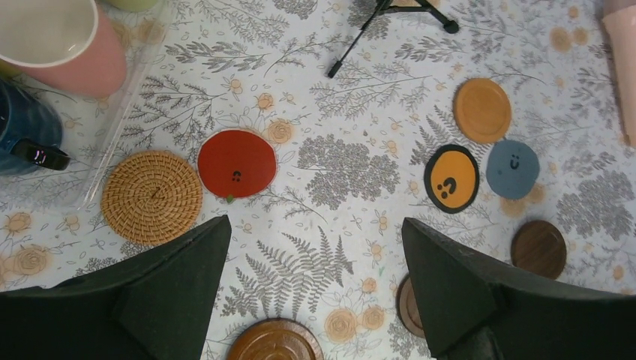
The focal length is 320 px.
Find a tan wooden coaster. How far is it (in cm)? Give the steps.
Location: (277, 339)
Edges: (237, 339), (316, 339)
Span in pixels = 316 - 237 = 79 px
True span ≈ 8.7 cm
Depth = focal length * true span / span in pixels = 320 * 8.7 / 79 = 35.2 cm
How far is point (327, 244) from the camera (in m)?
0.381
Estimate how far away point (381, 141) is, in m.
0.407
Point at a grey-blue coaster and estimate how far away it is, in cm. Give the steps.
Location: (513, 160)
Edges: (503, 197), (521, 143)
Span in pixels = sqrt((521 - 503)^2 + (197 - 143)^2) = 57 px
True span ≈ 8.4 cm
Depth = focal length * true span / span in pixels = 320 * 8.4 / 57 = 47.2 cm
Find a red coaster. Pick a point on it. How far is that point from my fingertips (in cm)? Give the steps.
Where the fingertips would meet: at (314, 224), depth ≈ 14.9 cm
Red coaster: at (237, 157), depth ≈ 36.3 cm
Ahead = object depth - fingertip depth = 36.3 - 14.9 = 21.4 cm
Right of the fingertips ≈ -9.0 cm
Down from the fingertips ≈ -4.9 cm
Total distance = sqrt(ahead^2 + right^2 + down^2) = sqrt(21.4^2 + (-9.0)^2 + (-4.9)^2) = 23.7 cm
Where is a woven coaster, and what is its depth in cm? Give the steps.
Location: (153, 191)
Edges: (109, 176), (195, 219)
Span in pixels = sqrt((195 - 109)^2 + (219 - 176)^2) = 96 px
True span ≈ 9.7 cm
Depth = focal length * true span / span in pixels = 320 * 9.7 / 96 = 32.3 cm
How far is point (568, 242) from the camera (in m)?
0.464
